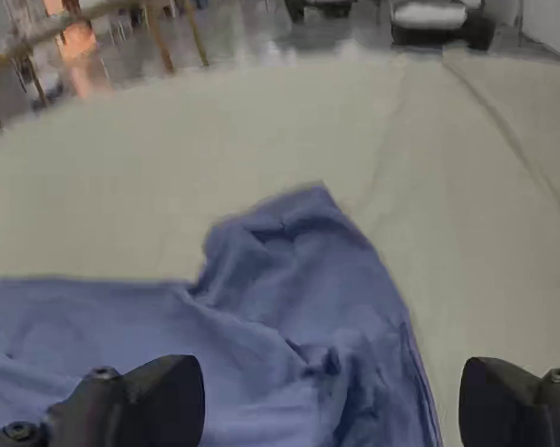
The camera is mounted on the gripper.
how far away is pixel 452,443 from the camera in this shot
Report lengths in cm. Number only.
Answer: 18.1
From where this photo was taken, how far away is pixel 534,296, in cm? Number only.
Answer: 23.8
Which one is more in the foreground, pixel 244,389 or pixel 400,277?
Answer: pixel 244,389
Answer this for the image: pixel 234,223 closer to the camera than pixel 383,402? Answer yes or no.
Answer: no
